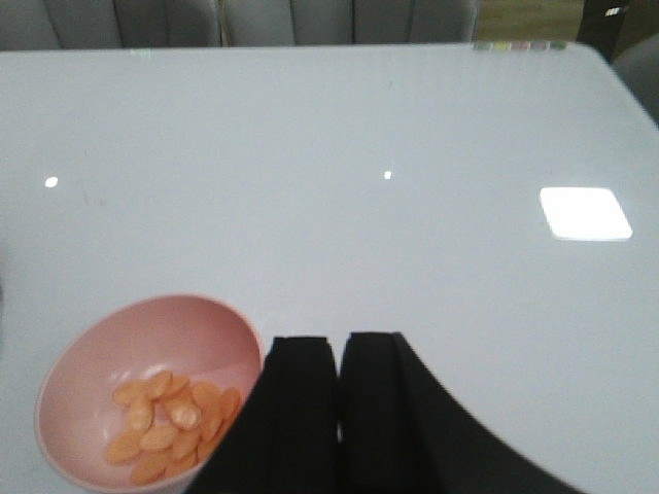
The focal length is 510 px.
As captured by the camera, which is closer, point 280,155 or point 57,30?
point 280,155

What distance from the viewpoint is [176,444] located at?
326 mm

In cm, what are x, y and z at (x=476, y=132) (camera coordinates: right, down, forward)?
(17.5, -12.0, 59.5)

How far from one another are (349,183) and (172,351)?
0.254 m

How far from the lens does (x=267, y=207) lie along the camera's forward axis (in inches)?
20.09

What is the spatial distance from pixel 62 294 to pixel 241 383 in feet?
0.636

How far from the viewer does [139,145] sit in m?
0.606

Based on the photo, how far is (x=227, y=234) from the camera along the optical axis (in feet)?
1.585

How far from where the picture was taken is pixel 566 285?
0.421 meters

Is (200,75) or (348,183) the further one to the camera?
(200,75)

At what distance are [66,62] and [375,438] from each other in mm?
878

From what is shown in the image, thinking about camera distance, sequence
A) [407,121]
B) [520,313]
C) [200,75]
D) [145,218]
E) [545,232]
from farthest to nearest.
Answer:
[200,75] > [407,121] > [145,218] > [545,232] > [520,313]

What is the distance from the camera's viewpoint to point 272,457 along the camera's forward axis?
75 mm

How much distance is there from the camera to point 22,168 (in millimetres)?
583

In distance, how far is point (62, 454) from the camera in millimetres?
289

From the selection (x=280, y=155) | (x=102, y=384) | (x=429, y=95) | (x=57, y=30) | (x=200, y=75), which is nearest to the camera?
(x=102, y=384)

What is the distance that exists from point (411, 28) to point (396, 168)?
0.568 meters

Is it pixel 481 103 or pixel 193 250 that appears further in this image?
pixel 481 103

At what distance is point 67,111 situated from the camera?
678mm

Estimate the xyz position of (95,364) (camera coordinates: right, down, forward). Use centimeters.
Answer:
(-15.6, 8.7, 34.4)

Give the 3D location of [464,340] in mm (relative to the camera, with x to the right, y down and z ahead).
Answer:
(105, 79, 384)

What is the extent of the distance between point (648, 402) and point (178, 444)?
0.311 meters

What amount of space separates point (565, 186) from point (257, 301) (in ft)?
1.080
